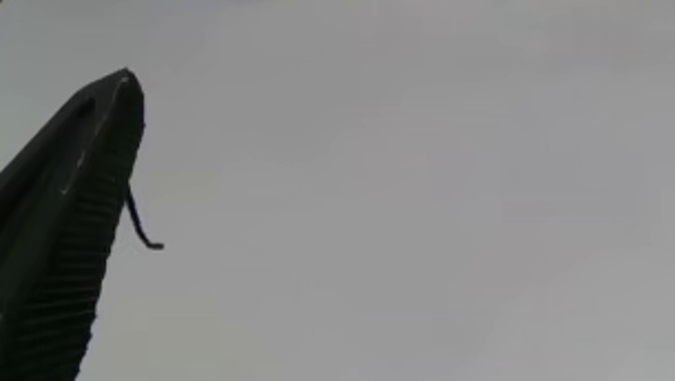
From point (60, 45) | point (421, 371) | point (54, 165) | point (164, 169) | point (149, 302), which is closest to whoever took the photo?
point (54, 165)

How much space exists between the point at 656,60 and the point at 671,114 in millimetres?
47

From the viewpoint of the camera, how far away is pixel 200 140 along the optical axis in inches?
14.89

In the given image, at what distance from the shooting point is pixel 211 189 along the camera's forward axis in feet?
1.155

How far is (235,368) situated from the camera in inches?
11.20

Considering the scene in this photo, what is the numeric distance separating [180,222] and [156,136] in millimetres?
68

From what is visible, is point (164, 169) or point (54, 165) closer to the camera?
point (54, 165)

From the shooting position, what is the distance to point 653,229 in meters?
0.310

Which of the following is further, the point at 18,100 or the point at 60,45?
the point at 60,45

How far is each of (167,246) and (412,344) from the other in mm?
121

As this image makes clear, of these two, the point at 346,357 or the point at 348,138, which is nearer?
the point at 346,357

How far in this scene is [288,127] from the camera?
37.9cm

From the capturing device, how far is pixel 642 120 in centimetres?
35.7

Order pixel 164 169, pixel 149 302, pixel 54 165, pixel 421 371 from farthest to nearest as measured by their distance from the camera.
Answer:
pixel 164 169
pixel 149 302
pixel 421 371
pixel 54 165

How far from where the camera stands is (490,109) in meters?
0.374

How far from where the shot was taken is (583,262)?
0.302 metres

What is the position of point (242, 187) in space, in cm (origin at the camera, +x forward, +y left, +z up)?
(35.1, 4.6, 0.2)

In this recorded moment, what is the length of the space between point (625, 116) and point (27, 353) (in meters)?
0.337

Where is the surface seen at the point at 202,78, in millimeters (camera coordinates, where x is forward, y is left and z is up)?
(417, 79, 66)

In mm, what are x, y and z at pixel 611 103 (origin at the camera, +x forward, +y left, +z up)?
(367, -143, 46)

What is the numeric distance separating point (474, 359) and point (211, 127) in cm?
18.9

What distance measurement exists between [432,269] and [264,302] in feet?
0.236

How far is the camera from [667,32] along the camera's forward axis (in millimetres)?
407
